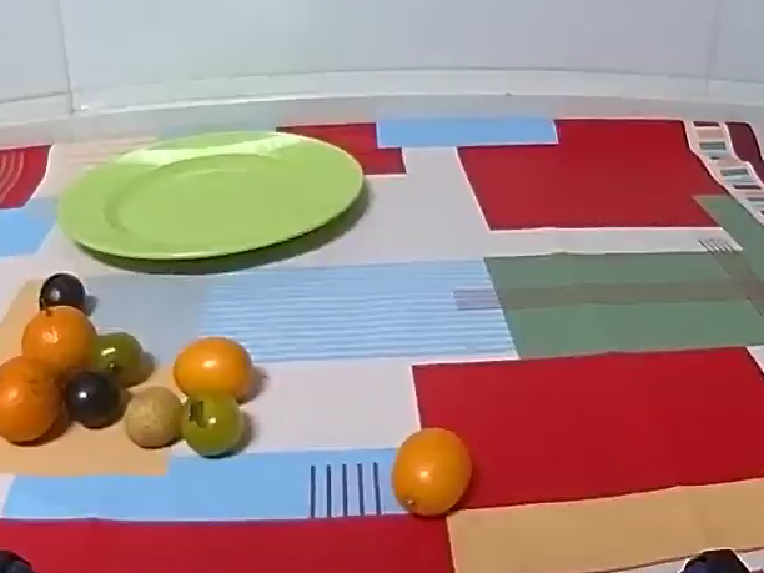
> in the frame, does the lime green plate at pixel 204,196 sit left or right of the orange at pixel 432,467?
Left
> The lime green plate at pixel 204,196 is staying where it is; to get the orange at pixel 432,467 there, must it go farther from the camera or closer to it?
Farther
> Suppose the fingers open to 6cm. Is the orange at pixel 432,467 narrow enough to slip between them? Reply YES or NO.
YES
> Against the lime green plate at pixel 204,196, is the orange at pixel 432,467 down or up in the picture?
Down
